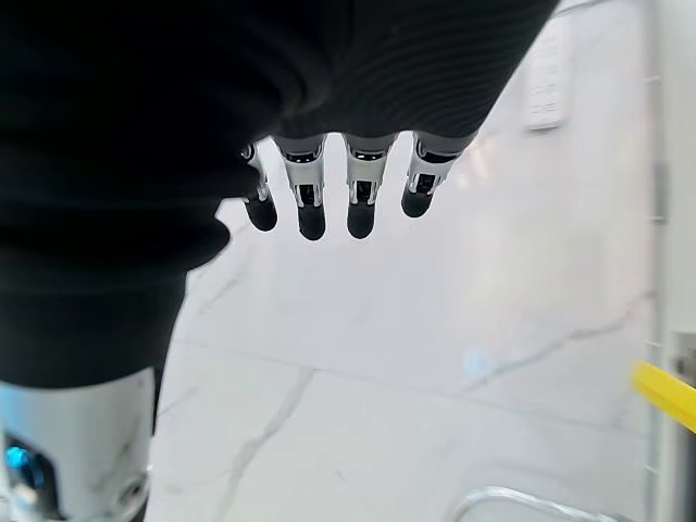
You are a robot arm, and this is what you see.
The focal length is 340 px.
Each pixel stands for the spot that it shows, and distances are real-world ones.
[request] Distance between point 360,362 and point 384,300 please
Round it. Say it as you would aloud.
[reply] six inches
[request] Can you estimate how far point 250,166 is from point 442,448? Round it. Say it as you would aloud.
[reply] twenty-nine inches
[request] What's the z-distance of point 250,166 from the camera? Round it. Say it as you would aloud.
[reply] three inches
[request] Less than 14 inches between the lens and point 575,171? True or false?
[reply] false
[request] Tell me the distance from the camera to point 384,300. Round it. Say it as you would aloud.
[reply] twenty-nine inches
